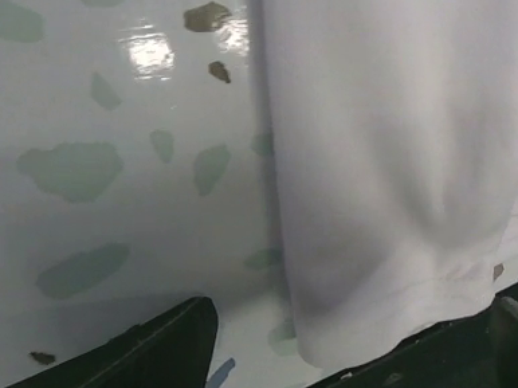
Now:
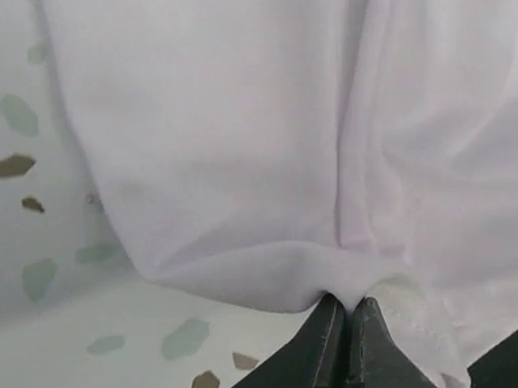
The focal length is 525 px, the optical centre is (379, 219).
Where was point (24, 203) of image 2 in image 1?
[212, 68]
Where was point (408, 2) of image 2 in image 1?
out of view
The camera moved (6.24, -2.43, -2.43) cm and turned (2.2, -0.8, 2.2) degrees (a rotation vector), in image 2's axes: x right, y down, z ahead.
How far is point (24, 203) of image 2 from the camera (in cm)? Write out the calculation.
Match in image 1: (212, 68)
Lens distortion: small
Corrected for the turn = (212, 68) rotated by (-2.2, 0.8, -2.2) degrees = (216, 96)
Shift in x = 216 - 24 = 192 px
Pixels from centre = 216 - 379 = -163 px
Depth = (focal length * move right - pixels from centre * move ahead) / shift = (525 * 6.24 - (-163) * (-2.43)) / 192 = (3276 - 396.09) / 192 = 2879.91 / 192 = 15.0 cm
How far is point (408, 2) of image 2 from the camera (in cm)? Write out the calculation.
Match in image 1: out of view, so can't triangulate
Depth ~ 18.6 cm
